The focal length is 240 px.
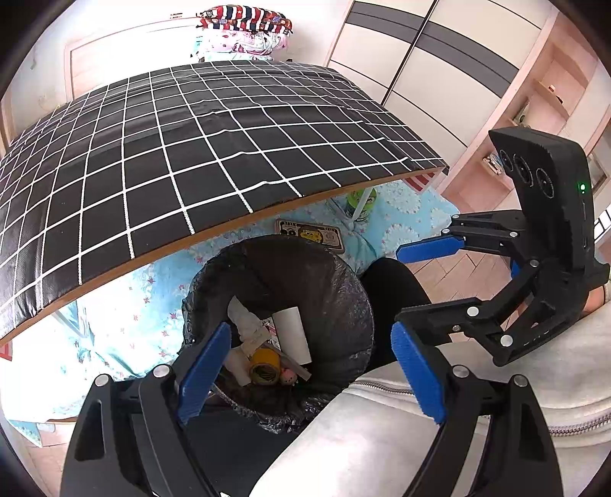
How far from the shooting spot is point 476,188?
1508mm

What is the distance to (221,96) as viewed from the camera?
10.67 inches

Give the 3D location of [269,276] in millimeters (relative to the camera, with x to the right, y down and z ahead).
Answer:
(-61, 22, 337)

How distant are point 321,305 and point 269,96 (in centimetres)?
34.6

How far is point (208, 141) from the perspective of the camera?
21.0 cm

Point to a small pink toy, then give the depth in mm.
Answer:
[288,379], 344 mm

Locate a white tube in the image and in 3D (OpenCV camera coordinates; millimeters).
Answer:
(292,335), at (-32, 123, 379)

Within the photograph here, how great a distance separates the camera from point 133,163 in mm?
167

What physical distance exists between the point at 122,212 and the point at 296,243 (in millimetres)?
210

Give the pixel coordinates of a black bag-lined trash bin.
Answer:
(344, 275)

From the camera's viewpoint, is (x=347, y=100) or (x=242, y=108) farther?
(x=347, y=100)

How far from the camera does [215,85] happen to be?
29.2 cm

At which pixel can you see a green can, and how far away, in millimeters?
[361,203], 516 millimeters

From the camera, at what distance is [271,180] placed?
7.93 inches

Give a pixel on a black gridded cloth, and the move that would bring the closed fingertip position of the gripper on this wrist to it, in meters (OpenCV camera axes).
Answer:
[191, 153], offset (-0.120, -0.142, 0.064)

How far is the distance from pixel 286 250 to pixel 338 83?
17.28 inches

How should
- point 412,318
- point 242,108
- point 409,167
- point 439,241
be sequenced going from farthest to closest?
point 409,167
point 242,108
point 439,241
point 412,318

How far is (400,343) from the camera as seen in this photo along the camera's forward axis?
10.2 cm

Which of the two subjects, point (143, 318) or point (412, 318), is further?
point (143, 318)

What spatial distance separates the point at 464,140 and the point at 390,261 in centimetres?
140.3

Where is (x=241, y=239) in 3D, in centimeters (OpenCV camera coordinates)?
(-14.0, -4.5, 45.6)

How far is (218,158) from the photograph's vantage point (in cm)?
20.0

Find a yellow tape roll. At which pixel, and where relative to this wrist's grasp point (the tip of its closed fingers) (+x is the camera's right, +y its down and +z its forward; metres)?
(264,367), offset (-0.073, 0.129, 0.202)
